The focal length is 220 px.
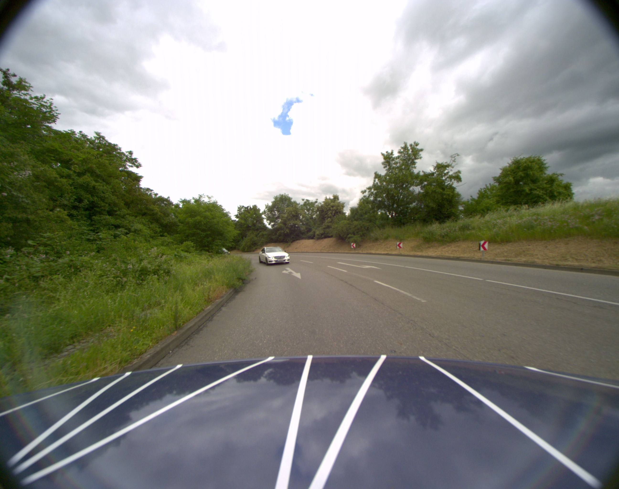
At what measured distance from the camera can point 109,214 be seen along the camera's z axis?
12778 millimetres

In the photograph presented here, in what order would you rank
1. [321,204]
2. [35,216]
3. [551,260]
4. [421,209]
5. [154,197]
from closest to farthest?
[35,216] → [551,260] → [154,197] → [421,209] → [321,204]

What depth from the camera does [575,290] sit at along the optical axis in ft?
18.9

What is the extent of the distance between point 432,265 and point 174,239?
55.1ft

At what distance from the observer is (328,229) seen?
3488cm

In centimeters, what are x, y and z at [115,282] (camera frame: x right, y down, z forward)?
(-551, 102, 614)

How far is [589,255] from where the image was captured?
899cm

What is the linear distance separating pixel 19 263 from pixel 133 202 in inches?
410

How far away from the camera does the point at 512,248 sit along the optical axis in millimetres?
12248

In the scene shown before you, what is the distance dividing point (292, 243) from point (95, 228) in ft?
93.4

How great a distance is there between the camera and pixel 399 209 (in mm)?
26645

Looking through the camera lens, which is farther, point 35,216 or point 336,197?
point 336,197

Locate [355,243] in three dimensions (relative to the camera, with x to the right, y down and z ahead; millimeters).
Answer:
(5675, -431, 27596)

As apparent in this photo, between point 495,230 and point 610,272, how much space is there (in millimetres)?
8058

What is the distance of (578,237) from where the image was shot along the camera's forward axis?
10091 mm

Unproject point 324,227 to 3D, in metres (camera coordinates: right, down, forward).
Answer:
(2.29, -3.07, 35.28)

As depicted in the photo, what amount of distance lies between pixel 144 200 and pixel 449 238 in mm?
22361

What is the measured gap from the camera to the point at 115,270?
622 centimetres

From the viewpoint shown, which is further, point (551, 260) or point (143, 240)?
point (143, 240)

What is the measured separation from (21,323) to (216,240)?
16.5 m

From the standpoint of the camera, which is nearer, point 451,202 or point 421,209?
point 451,202

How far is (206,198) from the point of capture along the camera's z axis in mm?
20686

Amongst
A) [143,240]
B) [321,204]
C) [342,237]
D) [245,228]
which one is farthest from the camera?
[245,228]
